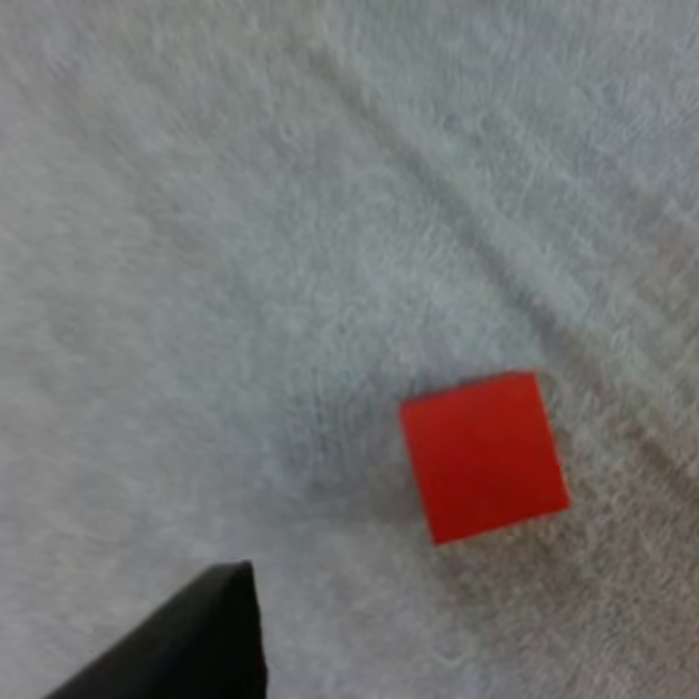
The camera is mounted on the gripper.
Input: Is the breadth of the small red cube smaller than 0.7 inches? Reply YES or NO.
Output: NO
